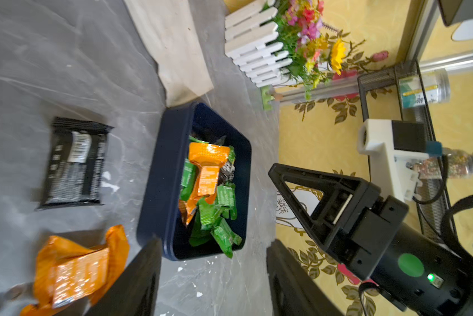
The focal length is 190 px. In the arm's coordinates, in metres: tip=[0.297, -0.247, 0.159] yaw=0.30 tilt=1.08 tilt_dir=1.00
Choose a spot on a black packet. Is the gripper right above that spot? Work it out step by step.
Black packet: pixel (72, 187)
Spot straight below the gripper: (81, 211)
Error right in the picture ≈ -0.015 m
Error up in the picture ≈ 0.023 m
Picture right, in the arm's axes = (cos(yaw), sin(yaw)) = (cos(0.30), sin(0.30)) = (0.955, 0.296)
Picture up, in the arm's axes = (-sin(yaw), cos(yaw)) = (-0.296, 0.955)
Move = error right * picture right + error up * picture up = -0.015 * (0.955, 0.296) + 0.023 * (-0.296, 0.955) = (-0.021, 0.018) m
Target = tip + move = (0.297, -0.247) + (-0.021, 0.018) = (0.276, -0.229) m
Distance to move = sqrt((-0.021)^2 + 0.018^2) = 0.028 m
Lined up (within 0.02 m)? 0.028 >= 0.02, so no
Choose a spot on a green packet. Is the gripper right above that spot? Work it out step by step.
Green packet: pixel (225, 237)
Spot straight below the gripper: (81, 211)
Error right in the picture ≈ 0.172 m
Error up in the picture ≈ -0.056 m
Picture right, in the arm's axes = (cos(yaw), sin(yaw)) = (cos(0.30), sin(0.30)) = (0.955, 0.296)
Picture up, in the arm's axes = (-sin(yaw), cos(yaw)) = (-0.296, 0.955)
Move = error right * picture right + error up * picture up = 0.172 * (0.955, 0.296) + (-0.056) * (-0.296, 0.955) = (0.181, -0.003) m
Target = tip + move = (0.297, -0.247) + (0.181, -0.003) = (0.478, -0.250) m
Distance to move = sqrt(0.181^2 + (-0.003)^2) = 0.181 m
Lined up (within 0.02 m)? 0.181 >= 0.02, so no
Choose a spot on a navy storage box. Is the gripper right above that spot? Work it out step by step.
Navy storage box: pixel (160, 226)
Spot straight below the gripper: (81, 211)
Error right in the picture ≈ 0.064 m
Error up in the picture ≈ -0.021 m
Picture right, in the arm's axes = (cos(yaw), sin(yaw)) = (cos(0.30), sin(0.30)) = (0.955, 0.296)
Picture up, in the arm's axes = (-sin(yaw), cos(yaw)) = (-0.296, 0.955)
Move = error right * picture right + error up * picture up = 0.064 * (0.955, 0.296) + (-0.021) * (-0.296, 0.955) = (0.067, -0.001) m
Target = tip + move = (0.297, -0.247) + (0.067, -0.001) = (0.364, -0.248) m
Distance to move = sqrt(0.067^2 + (-0.001)^2) = 0.067 m
Lined up (within 0.02 m)? 0.067 >= 0.02, so no
